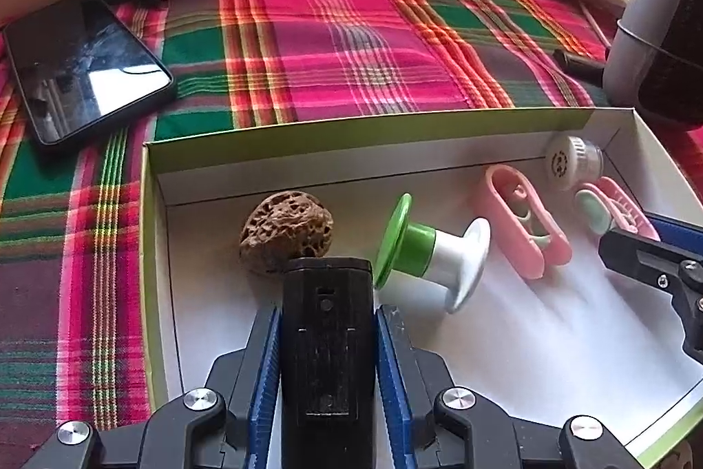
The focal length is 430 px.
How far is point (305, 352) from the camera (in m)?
0.102
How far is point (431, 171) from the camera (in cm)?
18.2
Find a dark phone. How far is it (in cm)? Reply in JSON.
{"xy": [87, 73], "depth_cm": 19.1}
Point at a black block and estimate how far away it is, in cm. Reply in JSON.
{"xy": [328, 362], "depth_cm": 10.1}
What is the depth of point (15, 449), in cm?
9.6
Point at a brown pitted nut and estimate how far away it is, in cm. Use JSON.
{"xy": [286, 235], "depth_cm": 13.2}
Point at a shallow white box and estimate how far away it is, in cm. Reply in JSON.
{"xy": [534, 362], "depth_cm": 13.6}
